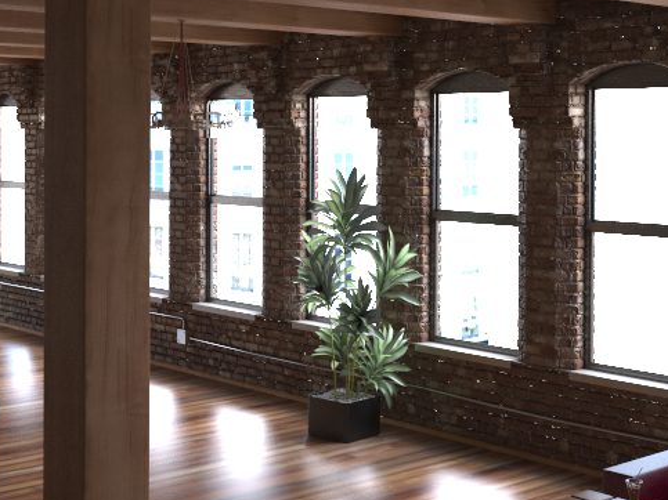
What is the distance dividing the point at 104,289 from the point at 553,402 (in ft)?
16.7

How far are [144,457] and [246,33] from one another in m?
6.35

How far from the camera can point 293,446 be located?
932 centimetres

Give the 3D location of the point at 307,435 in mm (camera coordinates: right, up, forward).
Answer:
(-209, -1432, 9658)

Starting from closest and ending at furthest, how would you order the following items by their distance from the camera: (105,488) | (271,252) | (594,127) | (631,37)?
(105,488), (631,37), (594,127), (271,252)

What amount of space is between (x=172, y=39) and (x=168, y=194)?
272cm

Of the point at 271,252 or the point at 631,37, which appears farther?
the point at 271,252

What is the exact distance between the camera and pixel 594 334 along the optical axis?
8.81m

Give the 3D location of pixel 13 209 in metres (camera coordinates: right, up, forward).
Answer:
(-3.93, 0.50, 14.84)

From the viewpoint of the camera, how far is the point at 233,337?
37.8 feet

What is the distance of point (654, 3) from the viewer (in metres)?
7.24

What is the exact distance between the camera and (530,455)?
9064mm

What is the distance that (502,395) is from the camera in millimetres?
9240

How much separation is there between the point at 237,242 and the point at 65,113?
724cm

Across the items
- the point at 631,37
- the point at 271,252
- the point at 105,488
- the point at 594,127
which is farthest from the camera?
the point at 271,252

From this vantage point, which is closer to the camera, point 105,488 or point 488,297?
point 105,488

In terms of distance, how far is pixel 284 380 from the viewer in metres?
11.0

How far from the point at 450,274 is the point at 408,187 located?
0.76 meters

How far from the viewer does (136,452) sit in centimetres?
463

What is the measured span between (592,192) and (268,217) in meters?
3.34

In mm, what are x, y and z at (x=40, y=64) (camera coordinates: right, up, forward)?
(-3360, 2125, 13782)

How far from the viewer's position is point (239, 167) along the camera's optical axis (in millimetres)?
11619

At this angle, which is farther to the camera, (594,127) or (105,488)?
(594,127)
